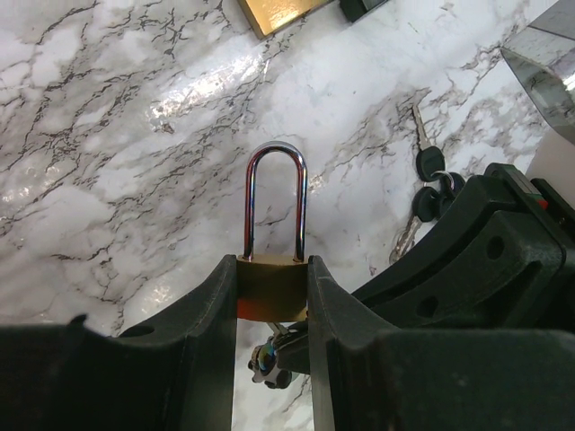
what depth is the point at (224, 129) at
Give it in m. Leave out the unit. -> 0.219
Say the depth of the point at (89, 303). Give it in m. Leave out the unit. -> 0.199
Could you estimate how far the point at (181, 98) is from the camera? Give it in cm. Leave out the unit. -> 20.6
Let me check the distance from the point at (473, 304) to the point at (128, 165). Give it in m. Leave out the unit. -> 0.183
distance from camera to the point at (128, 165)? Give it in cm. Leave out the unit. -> 19.8
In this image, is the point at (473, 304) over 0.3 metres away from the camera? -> No
